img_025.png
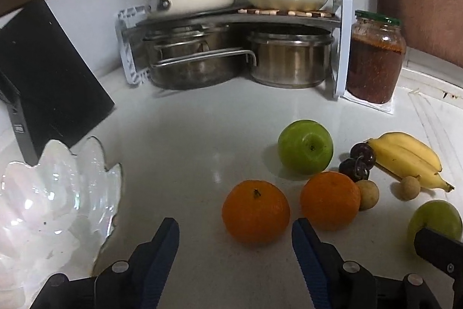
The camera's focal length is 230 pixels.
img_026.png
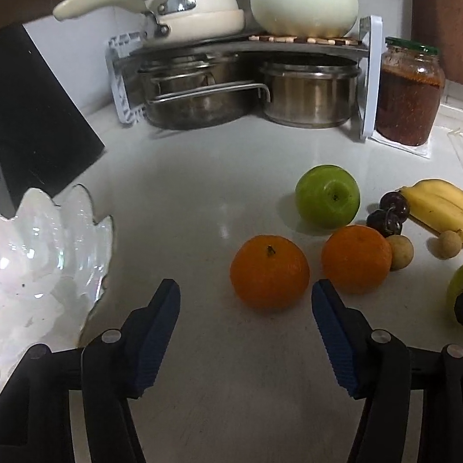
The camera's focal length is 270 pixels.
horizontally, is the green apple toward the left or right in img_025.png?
Right
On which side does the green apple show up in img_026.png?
Right
